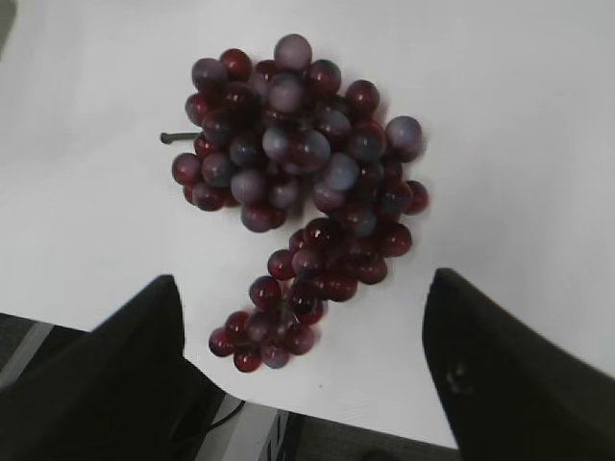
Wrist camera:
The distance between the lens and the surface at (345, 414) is 0.309 meters.
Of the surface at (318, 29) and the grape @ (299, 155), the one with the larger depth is the surface at (318, 29).
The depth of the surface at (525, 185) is 0.270 meters.
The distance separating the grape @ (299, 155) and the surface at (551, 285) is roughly 0.174 meters.
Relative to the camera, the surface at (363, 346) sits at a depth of 0.298 meters.
